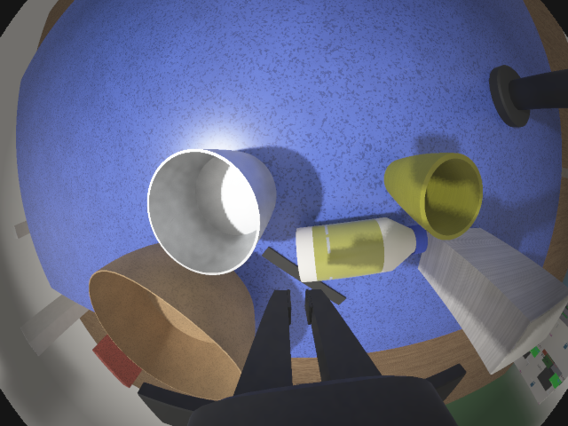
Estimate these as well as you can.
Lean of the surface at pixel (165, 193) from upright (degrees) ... 0
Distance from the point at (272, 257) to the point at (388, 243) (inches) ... 5.1
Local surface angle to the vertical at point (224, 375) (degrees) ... 5
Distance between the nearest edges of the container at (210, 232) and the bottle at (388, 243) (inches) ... 1.1
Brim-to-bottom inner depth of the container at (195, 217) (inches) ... 3.0
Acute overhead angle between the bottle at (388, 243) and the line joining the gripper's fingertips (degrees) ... 10
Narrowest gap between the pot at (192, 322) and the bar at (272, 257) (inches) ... 1.7
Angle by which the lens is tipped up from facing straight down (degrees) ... 18
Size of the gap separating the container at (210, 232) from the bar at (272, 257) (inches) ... 0.9
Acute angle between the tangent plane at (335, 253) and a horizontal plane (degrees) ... 24
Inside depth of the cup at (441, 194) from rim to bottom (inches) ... 3.6
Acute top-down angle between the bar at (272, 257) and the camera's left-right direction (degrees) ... 36
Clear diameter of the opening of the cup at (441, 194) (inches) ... 2.1
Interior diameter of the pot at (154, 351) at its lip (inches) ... 8.8
